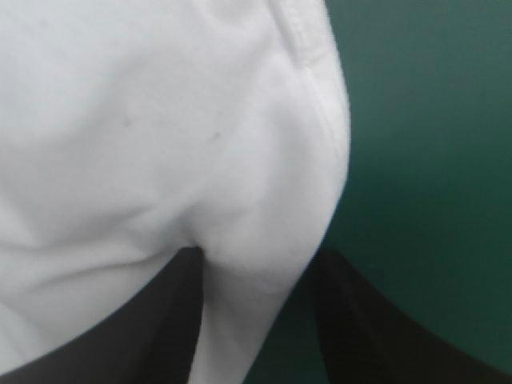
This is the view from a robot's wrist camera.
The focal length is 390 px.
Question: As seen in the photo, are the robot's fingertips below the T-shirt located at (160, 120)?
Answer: yes

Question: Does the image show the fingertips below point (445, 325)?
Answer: no

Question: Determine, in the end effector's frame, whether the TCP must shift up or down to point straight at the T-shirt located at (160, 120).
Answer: up

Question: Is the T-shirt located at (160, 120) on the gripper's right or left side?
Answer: left

